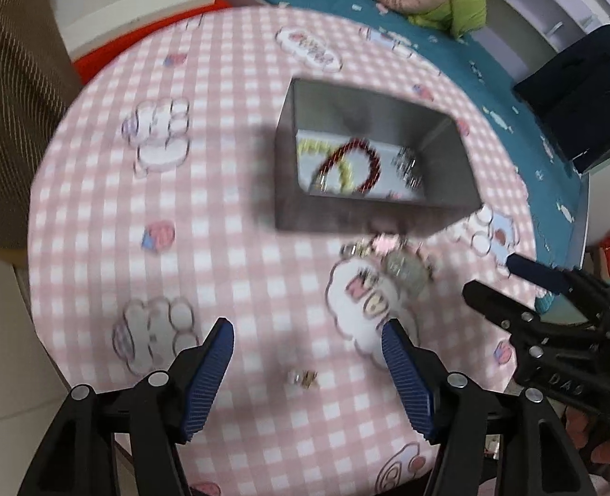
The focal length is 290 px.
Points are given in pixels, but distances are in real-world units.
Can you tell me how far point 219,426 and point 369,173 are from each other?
0.23 m

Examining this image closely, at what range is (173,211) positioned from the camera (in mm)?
191

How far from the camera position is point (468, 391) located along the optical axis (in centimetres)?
6.7

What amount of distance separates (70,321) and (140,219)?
0.09 metres

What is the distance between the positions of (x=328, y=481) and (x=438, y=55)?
1326 mm

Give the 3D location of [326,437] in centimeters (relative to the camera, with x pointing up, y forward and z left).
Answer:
(-13.6, 17.3, -1.5)

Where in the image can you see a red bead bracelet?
(370, 155)

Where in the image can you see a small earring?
(302, 377)

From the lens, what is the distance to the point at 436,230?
22.2 centimetres

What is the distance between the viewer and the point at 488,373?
22.1cm

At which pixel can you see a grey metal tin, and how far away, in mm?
(353, 218), 187 mm

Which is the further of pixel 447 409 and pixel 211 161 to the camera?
pixel 211 161

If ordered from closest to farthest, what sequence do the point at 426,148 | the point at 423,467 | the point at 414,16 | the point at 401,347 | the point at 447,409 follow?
the point at 447,409, the point at 401,347, the point at 423,467, the point at 426,148, the point at 414,16

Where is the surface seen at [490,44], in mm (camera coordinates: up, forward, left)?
(1203, 1080, -1087)

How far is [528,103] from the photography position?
100.6 cm

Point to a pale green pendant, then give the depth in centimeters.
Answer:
(405, 268), 22.1 centimeters

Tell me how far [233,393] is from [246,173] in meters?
0.16

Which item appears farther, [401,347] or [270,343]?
[270,343]

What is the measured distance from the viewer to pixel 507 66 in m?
1.09

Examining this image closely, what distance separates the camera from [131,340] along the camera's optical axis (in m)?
0.16

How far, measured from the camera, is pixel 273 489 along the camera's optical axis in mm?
150
